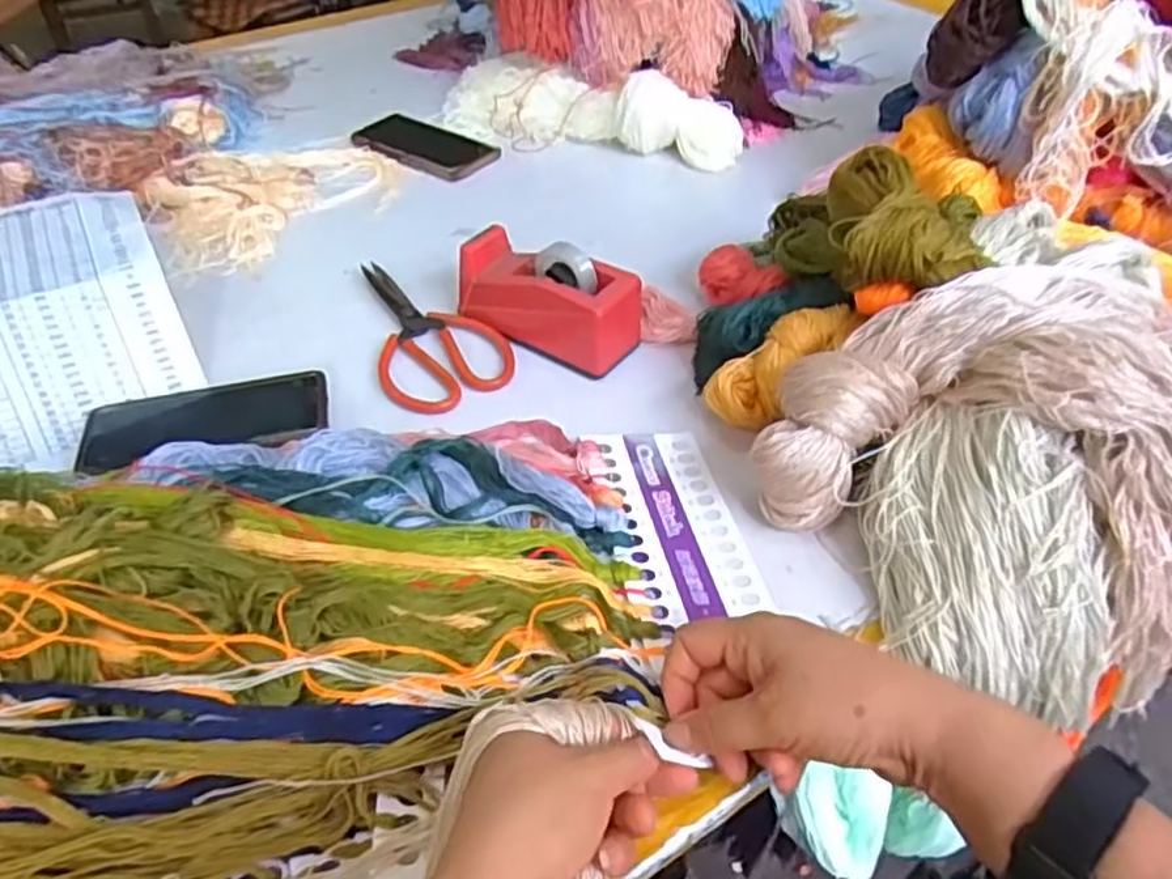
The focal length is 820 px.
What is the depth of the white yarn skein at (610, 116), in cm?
90.7
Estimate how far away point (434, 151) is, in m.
0.90
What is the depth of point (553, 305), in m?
0.61
